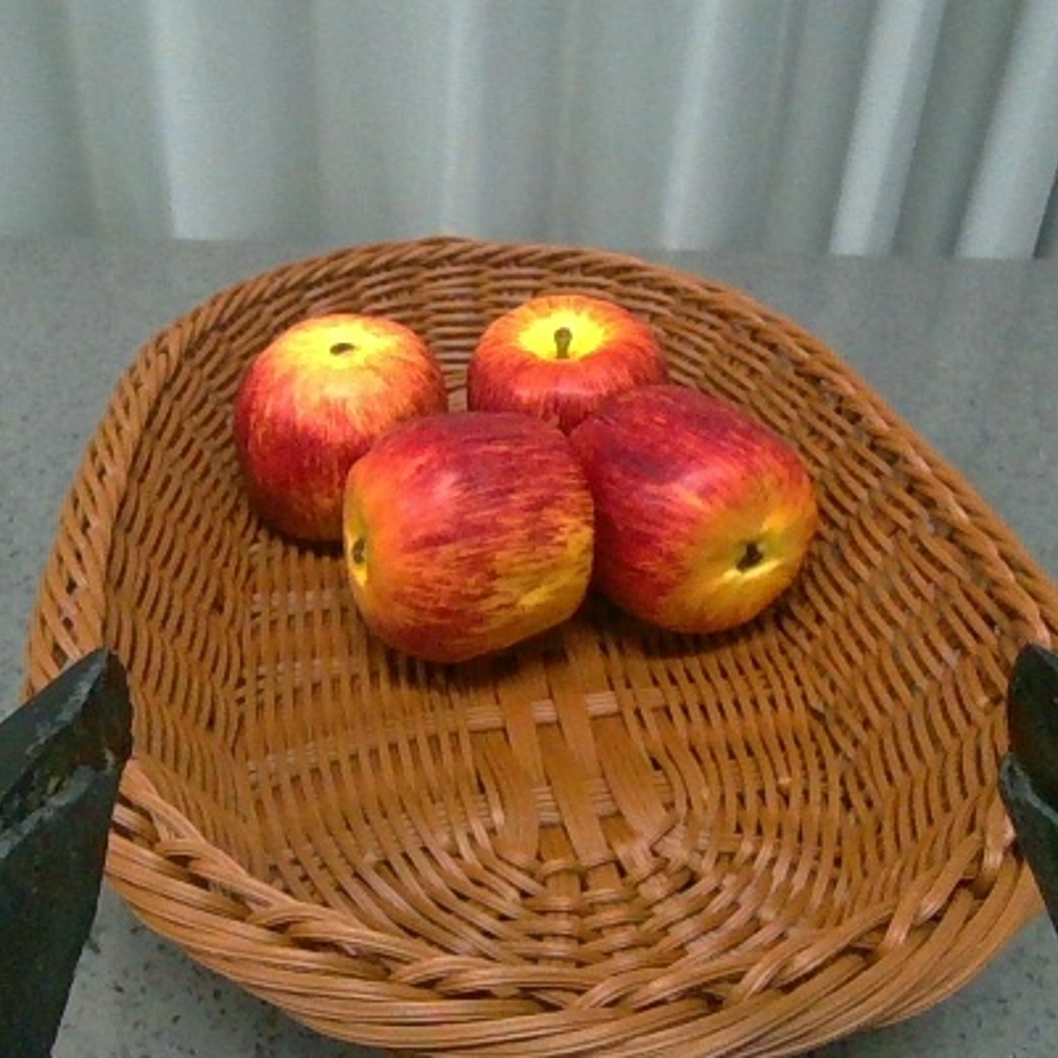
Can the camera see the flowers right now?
No
